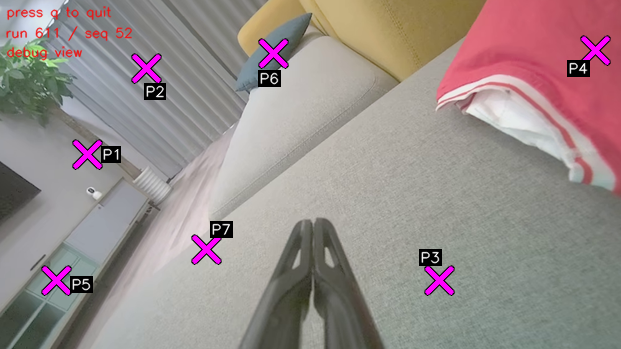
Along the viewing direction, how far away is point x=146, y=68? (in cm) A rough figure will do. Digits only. 367
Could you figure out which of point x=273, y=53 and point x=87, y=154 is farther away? point x=87, y=154
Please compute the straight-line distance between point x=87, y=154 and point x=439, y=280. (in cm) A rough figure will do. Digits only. 400
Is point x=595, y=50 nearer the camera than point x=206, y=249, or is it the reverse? point x=595, y=50
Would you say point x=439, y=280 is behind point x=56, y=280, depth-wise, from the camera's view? no
